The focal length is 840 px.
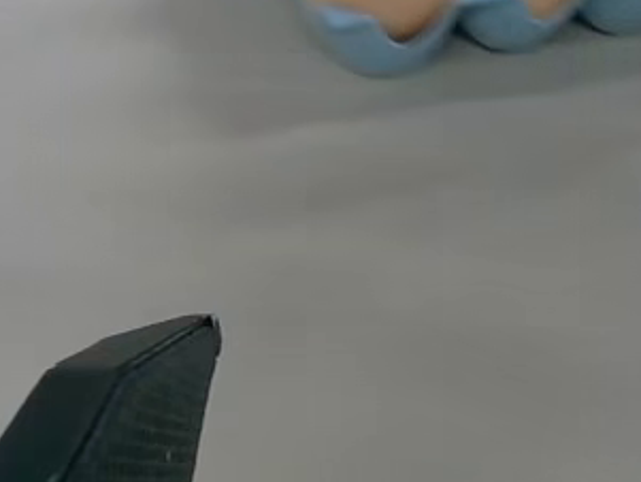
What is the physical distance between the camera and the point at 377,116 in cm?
26.0

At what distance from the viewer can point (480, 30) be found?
0.907ft

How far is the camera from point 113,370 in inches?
3.13

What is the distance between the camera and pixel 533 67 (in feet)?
0.93

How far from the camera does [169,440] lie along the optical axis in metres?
0.09

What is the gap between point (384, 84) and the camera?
273mm

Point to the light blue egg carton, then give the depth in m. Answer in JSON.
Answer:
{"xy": [399, 52], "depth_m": 0.262}

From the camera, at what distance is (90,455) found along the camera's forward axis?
0.226 feet

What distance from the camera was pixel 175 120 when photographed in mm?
256
